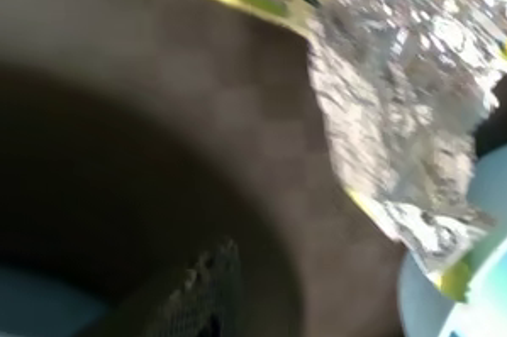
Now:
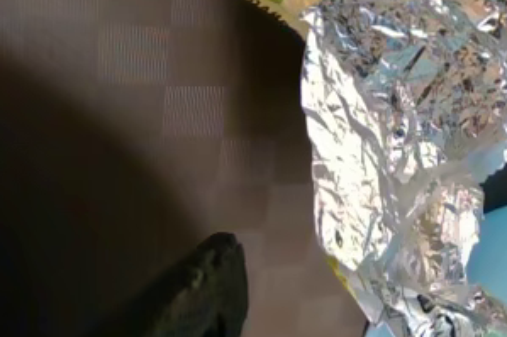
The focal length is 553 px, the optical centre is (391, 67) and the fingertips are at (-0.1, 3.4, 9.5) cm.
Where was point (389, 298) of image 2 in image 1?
[399, 218]
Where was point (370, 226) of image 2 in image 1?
[378, 168]
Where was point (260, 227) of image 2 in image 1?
[301, 189]
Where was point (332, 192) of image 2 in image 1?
[345, 147]
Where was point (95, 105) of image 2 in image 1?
[164, 115]
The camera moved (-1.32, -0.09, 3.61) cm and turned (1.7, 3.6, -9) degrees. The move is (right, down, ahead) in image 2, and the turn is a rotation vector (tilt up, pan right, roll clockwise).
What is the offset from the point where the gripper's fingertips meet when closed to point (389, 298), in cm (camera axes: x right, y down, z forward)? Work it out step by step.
In image 1: (399, 218)
Lens distortion: small
With the camera's turn undone = (399, 218) rotated by (-1.7, -3.6, 9) degrees = (339, 233)
Parallax in y = 233 - 298 = -65 px
Pixels from centre = 233 - 67 = 166 px
Depth = (focal length × move down - pixels from centre × move ahead) / parallax = (553 × (-0.09) - 166 × 3.61) / (-65) = (-49.77 - 599.26) / (-65) = -649.03 / (-65) = 10.0 cm
Right of the camera = (x - centre x) × depth / focal length = (389 - 391) × 10.0 / 553 = 0.0 cm
Down from the camera = (y - centre y) × depth / focal length = (298 - 67) × 10.0 / 553 = 4.2 cm
From the fingertips = (right, down, depth) - fingertips = (0.0, 4.2, 10.0) - (-0.1, 3.4, 9.5) = (0.1, 0.8, 0.5) cm
Between the fingers? yes
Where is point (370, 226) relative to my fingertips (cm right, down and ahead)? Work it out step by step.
In image 1: (378, 168)
Lens distortion: small
With the camera's turn undone = (378, 168) rotated by (-1.7, -3.6, 9) degrees = (326, 179)
Parallax in y = 179 - 226 = -47 px
Pixels from centre = 179 - 67 = 112 px
Depth = (focal length × move down - pixels from centre × move ahead) / parallax = (553 × (-0.09) - 112 × 3.61) / (-47) = (-49.77 - 404.32) / (-47) = -454.09 / (-47) = 9.7 cm
Right of the camera = (x - centre x) × depth / focal length = (370 - 391) × 9.7 / 553 = -0.4 cm
Down from the camera = (y - centre y) × depth / focal length = (226 - 67) × 9.7 / 553 = 2.8 cm
From the fingertips = (right, down, depth) - fingertips = (-0.4, 2.8, 9.7) - (-0.1, 3.4, 9.5) = (-0.3, -0.6, 0.2) cm
Between the fingers? yes
